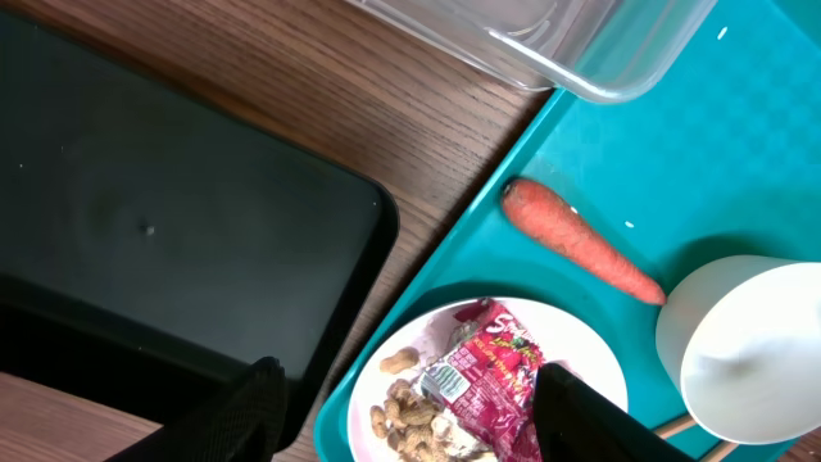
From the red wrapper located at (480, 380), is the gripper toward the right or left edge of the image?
Left

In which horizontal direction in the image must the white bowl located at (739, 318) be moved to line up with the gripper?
Left

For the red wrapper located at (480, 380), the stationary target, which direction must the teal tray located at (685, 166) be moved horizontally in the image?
Left

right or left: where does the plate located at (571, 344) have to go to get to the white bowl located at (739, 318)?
Right

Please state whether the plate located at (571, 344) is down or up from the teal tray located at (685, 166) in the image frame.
Down

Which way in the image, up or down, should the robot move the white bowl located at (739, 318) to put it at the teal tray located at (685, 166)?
Up

